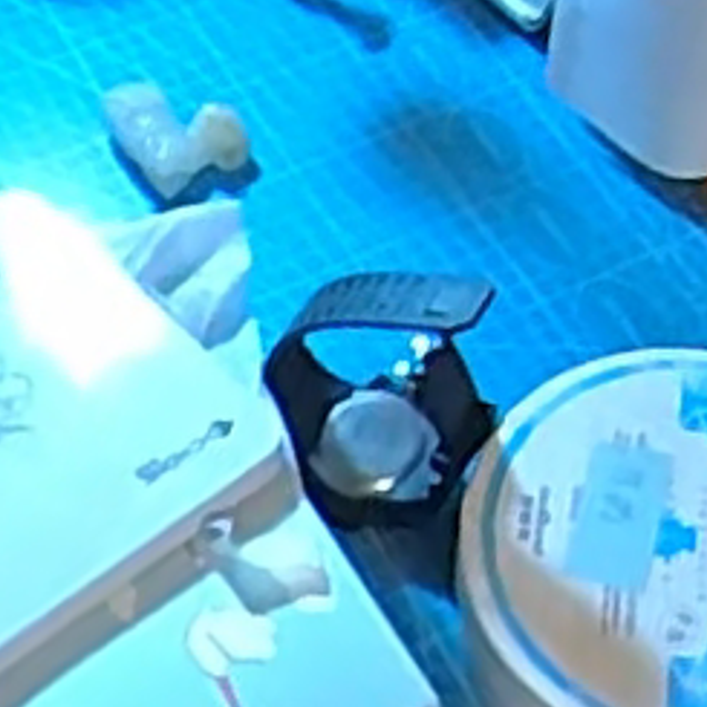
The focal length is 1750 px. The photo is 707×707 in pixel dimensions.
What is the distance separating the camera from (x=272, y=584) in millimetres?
518

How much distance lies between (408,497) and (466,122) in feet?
0.648

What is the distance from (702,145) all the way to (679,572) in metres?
0.209

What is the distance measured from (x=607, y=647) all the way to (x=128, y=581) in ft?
0.466

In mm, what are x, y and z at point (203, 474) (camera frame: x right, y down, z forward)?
(-46, 37, 534)

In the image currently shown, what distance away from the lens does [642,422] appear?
1.831 feet

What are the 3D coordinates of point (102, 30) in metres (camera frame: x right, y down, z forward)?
(-0.107, -0.138, 0.748)

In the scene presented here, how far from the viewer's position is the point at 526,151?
0.698 m

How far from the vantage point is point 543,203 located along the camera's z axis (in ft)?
2.237

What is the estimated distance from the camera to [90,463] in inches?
21.06

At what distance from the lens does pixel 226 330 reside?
1.958 feet

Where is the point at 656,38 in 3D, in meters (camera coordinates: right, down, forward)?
(0.113, -0.118, 0.652)

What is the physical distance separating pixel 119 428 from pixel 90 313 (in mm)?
52

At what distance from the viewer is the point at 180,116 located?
686mm

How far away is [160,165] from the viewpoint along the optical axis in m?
0.686

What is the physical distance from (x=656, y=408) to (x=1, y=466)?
207 millimetres

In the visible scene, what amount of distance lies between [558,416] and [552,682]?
0.304 ft

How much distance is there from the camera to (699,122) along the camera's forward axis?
0.664m

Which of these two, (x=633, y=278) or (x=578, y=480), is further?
(x=633, y=278)
